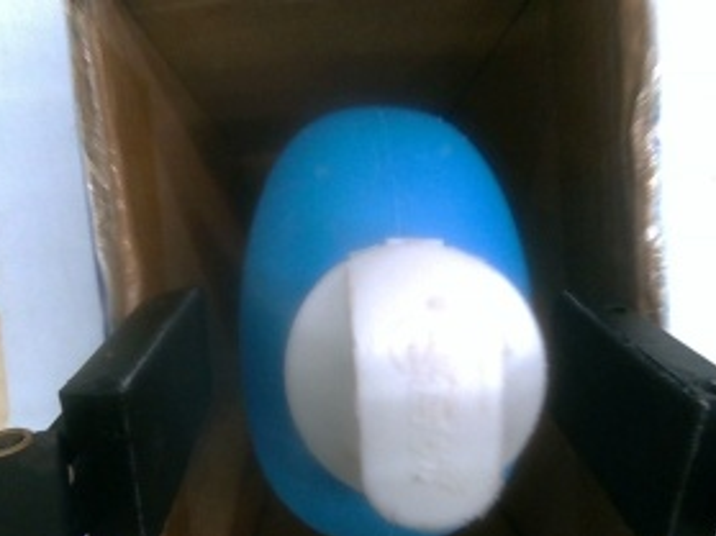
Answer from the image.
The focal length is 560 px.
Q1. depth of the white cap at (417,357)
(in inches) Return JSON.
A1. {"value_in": 2.4}

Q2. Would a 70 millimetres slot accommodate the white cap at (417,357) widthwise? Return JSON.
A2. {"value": true}

